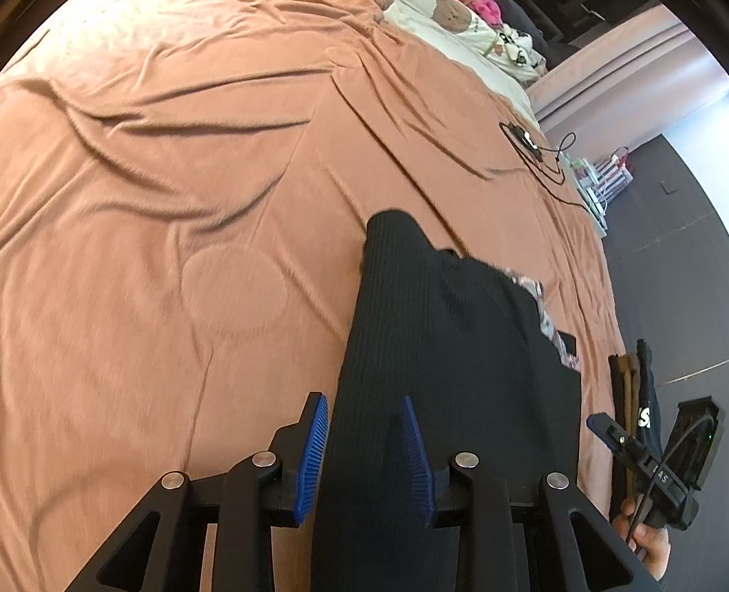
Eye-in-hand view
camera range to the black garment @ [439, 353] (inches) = 6
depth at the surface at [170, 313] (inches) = 5
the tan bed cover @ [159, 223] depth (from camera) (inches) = 5
